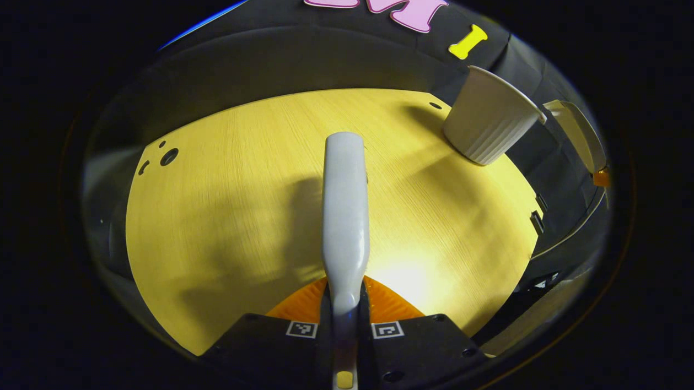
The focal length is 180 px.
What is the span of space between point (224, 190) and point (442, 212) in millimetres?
324

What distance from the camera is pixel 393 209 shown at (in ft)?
0.76

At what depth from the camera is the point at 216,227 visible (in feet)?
0.57

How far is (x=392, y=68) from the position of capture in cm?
34.2

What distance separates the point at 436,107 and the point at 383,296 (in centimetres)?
60.2

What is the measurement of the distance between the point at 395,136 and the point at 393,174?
107mm

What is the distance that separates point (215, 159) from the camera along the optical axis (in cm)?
22.4

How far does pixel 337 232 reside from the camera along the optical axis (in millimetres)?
111

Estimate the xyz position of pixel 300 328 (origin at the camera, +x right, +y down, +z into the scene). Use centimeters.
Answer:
(-2.2, 7.2, 5.8)

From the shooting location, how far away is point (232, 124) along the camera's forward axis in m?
0.27

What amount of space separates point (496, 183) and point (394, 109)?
0.33 meters

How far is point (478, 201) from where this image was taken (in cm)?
27.1

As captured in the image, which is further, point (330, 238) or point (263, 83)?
point (263, 83)

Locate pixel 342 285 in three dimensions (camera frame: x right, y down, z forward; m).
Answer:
(-0.003, 0.064, 0.096)

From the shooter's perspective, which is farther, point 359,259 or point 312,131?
point 312,131

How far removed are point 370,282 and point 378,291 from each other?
13mm

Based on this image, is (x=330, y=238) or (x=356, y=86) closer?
(x=330, y=238)

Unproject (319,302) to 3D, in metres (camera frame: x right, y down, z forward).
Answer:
(-0.017, 0.075, 0.090)

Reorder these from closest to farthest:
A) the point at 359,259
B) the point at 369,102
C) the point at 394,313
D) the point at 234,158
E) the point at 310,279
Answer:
the point at 394,313
the point at 359,259
the point at 310,279
the point at 234,158
the point at 369,102

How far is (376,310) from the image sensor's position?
7.9 cm

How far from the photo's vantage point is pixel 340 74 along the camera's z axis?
1.089 feet

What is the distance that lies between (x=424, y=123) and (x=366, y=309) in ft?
1.44

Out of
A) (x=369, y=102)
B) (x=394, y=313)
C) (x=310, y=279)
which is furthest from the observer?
(x=369, y=102)
